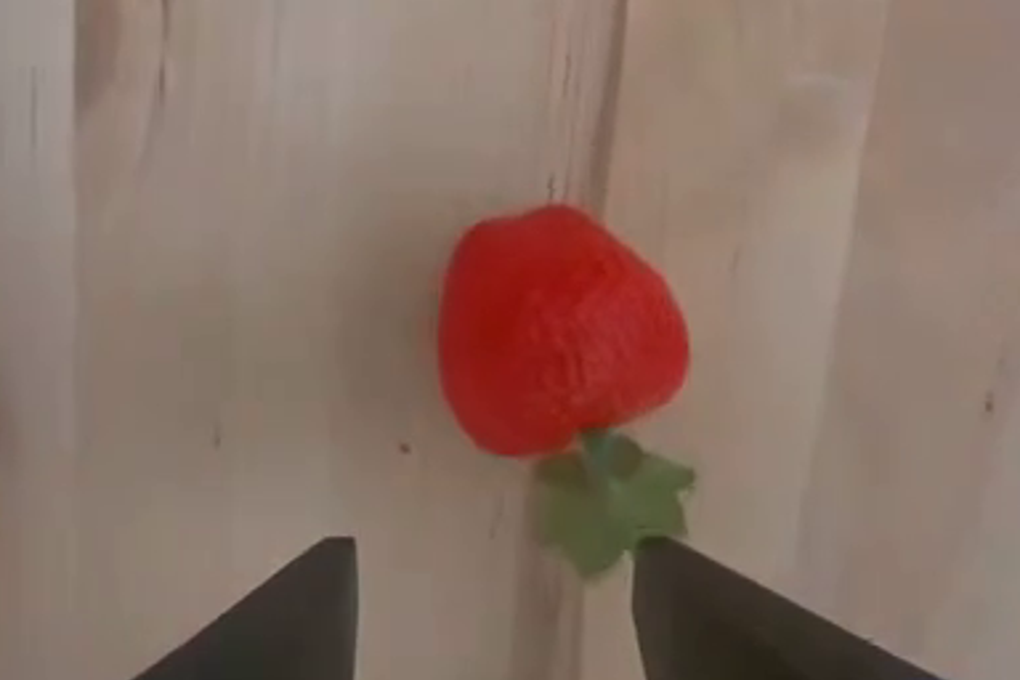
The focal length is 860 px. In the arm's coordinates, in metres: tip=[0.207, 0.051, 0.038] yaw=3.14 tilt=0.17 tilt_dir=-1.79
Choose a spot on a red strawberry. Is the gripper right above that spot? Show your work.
Red strawberry: pixel (561, 333)
Where the gripper would land: (475, 463)
Gap right in the picture ~ 0.010 m
Gap up in the picture ~ 0.026 m
Picture right, in the arm's axes = (cos(yaw), sin(yaw)) = (cos(3.14), sin(3.14)) = (-1.000, 0.002)
Picture up, in the arm's axes = (-sin(yaw), cos(yaw)) = (-0.002, -1.000)
Move = gap right * picture right + gap up * picture up = 0.010 * (-1.000, 0.002) + 0.026 * (-0.002, -1.000) = (-0.010, -0.026) m
New position = tip + move = (0.207, 0.051) + (-0.010, -0.026) = (0.197, 0.025) m
Distance to move = sqrt((-0.010)**2 + (-0.026)**2) = 0.028 m
Lined up (within 0.02 m)? 0.028 >= 0.02, so no
